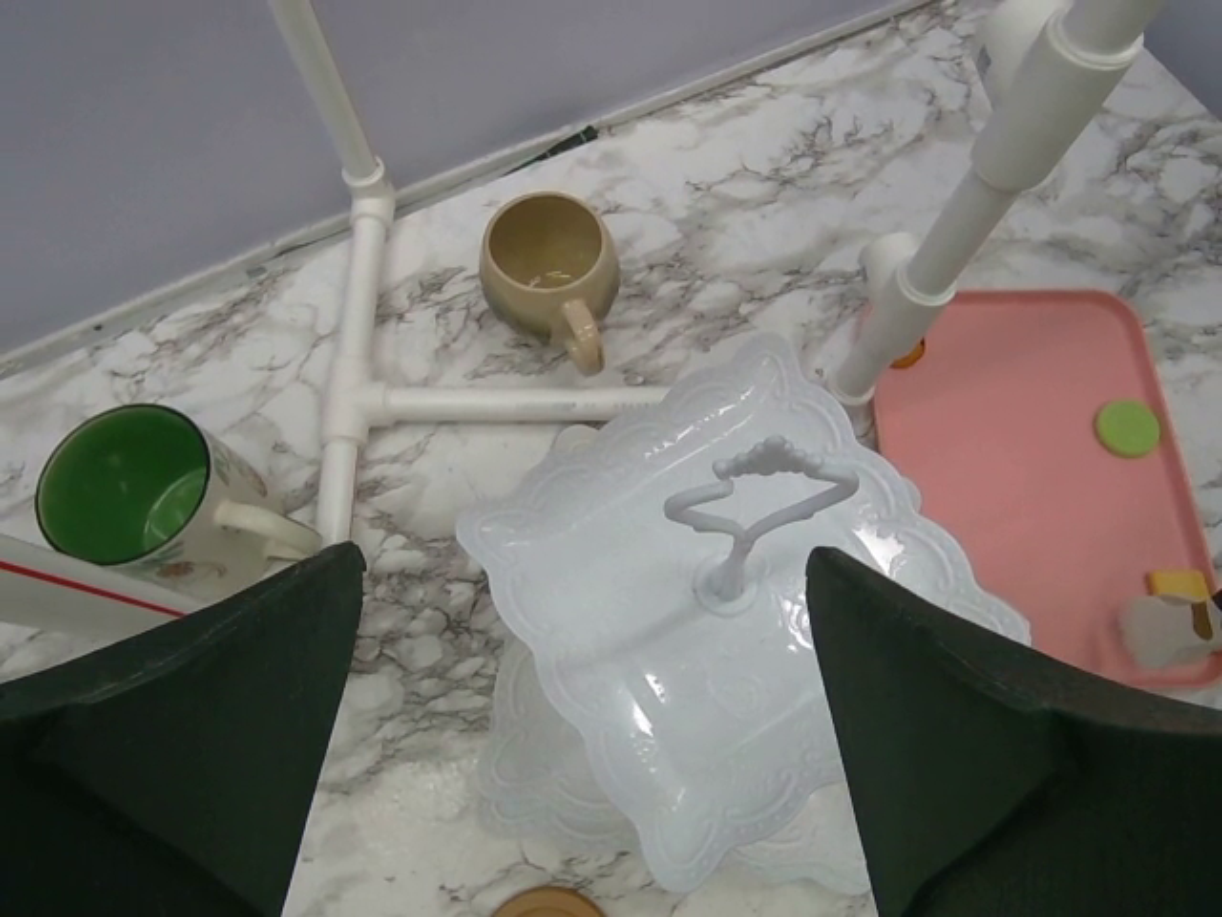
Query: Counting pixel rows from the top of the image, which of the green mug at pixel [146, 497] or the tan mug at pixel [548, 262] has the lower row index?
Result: the tan mug
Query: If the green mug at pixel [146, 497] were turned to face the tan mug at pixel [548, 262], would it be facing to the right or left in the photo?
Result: right
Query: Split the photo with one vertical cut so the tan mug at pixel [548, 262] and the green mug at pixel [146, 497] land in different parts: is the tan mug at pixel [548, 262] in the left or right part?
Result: right
